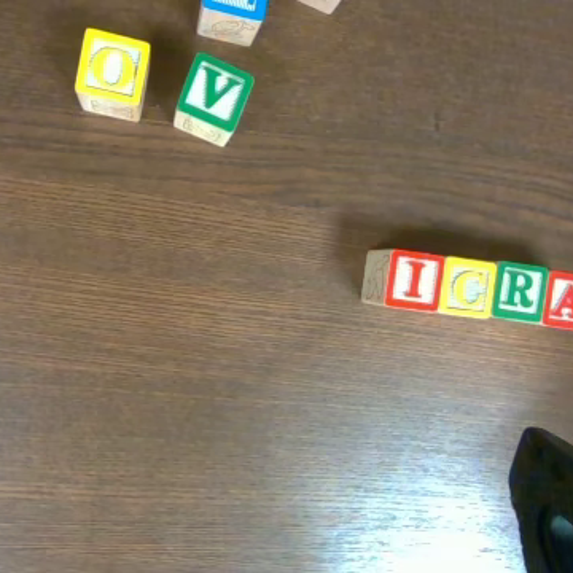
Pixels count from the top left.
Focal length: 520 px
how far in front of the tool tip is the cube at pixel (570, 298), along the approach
17.7 cm.
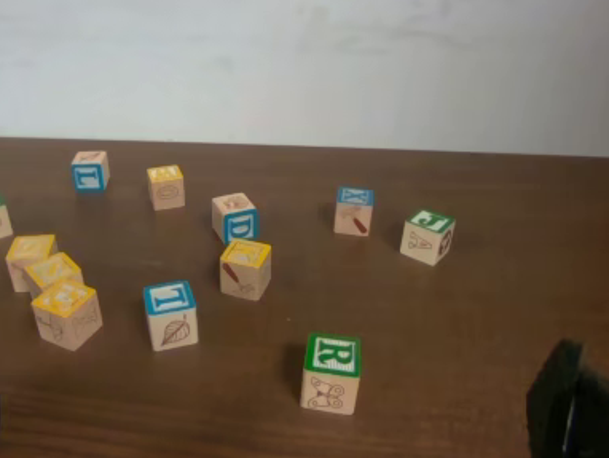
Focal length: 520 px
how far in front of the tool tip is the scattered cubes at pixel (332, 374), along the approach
14.5 cm.
